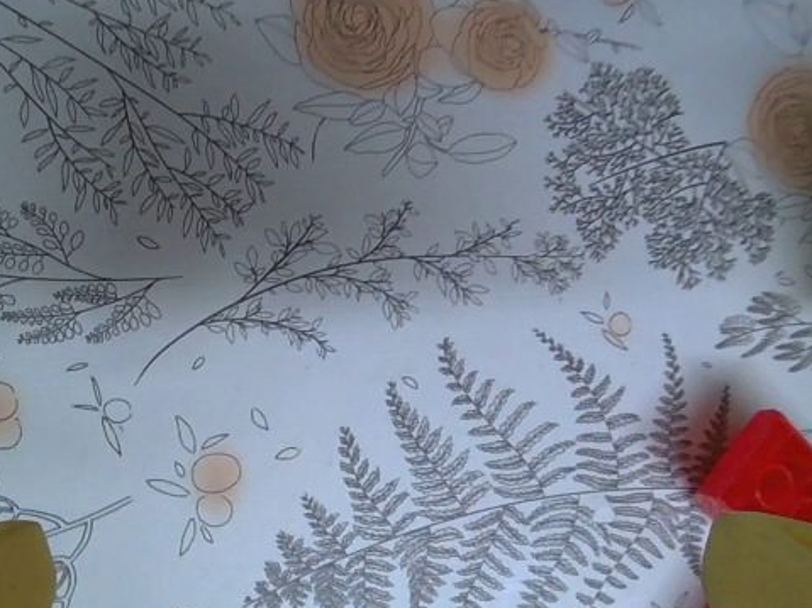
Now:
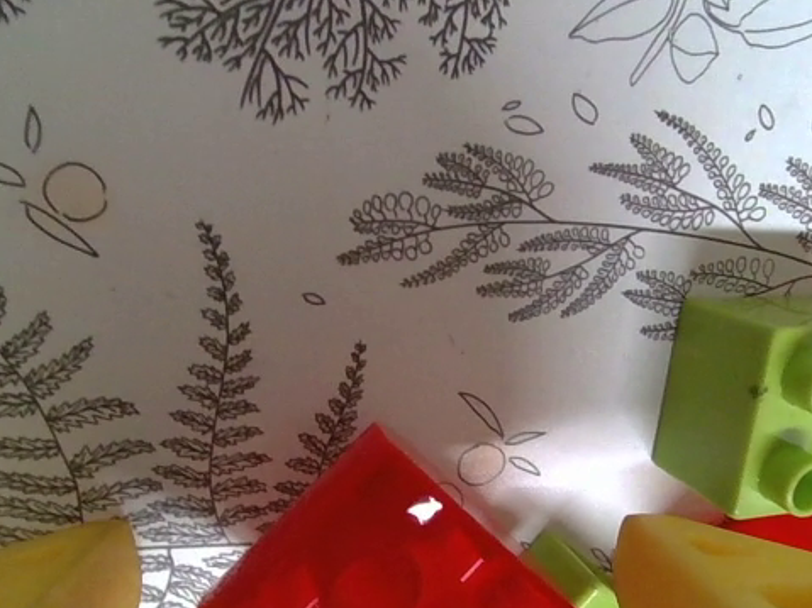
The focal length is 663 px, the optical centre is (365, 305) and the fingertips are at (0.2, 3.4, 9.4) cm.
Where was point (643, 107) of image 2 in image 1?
out of view
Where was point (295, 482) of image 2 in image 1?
[702, 455]
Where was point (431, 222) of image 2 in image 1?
[752, 327]
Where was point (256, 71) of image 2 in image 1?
[682, 270]
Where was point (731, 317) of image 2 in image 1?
out of view
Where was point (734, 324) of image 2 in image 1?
out of view
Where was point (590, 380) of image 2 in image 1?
out of view
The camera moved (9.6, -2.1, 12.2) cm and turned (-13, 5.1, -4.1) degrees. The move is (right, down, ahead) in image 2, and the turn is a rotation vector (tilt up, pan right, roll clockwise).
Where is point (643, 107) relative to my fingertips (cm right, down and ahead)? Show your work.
In image 1: out of view, so can't triangulate
Estimated depth ≈ 10.1 cm
Right of the camera = (x − centre x) × depth ÷ focal length = (643 − 365) × 10.1 ÷ 663 = 4.2 cm
Down from the camera = (y − centre y) × depth ÷ focal length = (107 − 305) × 10.1 ÷ 663 = -3.0 cm
Offset = (right, down, depth) − fingertips = (4.2, -3.0, 10.1) − (0.2, 3.4, 9.4) = (4.0, -6.4, 0.7) cm
Between the fingers? no
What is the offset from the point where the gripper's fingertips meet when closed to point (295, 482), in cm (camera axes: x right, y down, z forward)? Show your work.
In image 1: (702, 455)
Lens distortion: small
Without the rotation = (702, 455) rotated by (13, -5.1, 4.1) degrees = (617, 319)
Disparity in x = 617 − 295 = 322 px
Pixels from centre = 617 − 365 = 252 px
Depth = (focal length × move right − pixels from centre × move ahead) ÷ disparity = (663 × 9.6 − 252 × 12.2) ÷ 322 = (6364.8 − 3074.4) ÷ 322 = 3290.4 ÷ 322 = 10.2 cm
Right of the camera = (x − centre x) × depth ÷ focal length = (295 − 365) × 10.2 ÷ 663 = -1.1 cm
Down from the camera = (y − centre y) × depth ÷ focal length = (482 − 305) × 10.2 ÷ 663 = 2.7 cm
Offset = (right, down, depth) − fingertips = (-1.1, 2.7, 10.2) − (0.2, 3.4, 9.4) = (-1.3, -0.7, 0.8) cm
Between the fingers? maybe
